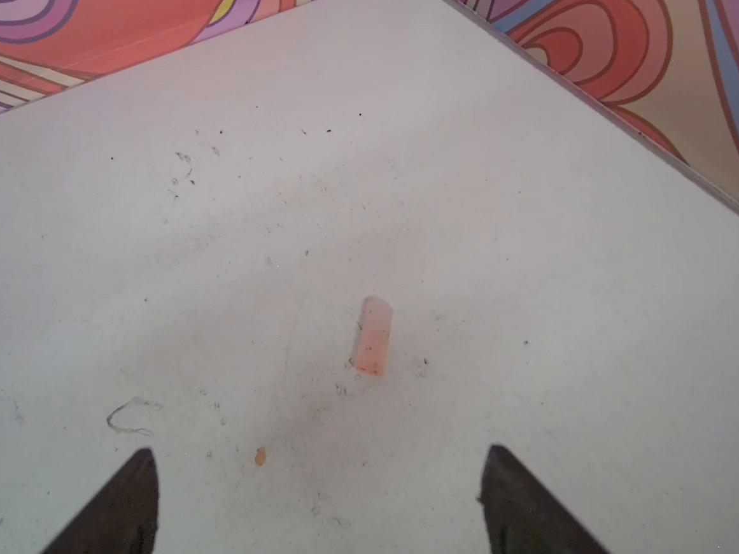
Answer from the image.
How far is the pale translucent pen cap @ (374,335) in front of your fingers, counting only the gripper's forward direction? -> approx. 128 mm
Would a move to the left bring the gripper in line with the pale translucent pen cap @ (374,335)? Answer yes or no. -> no
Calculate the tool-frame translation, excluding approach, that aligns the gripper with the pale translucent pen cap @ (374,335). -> right by 37 mm and down by 73 mm
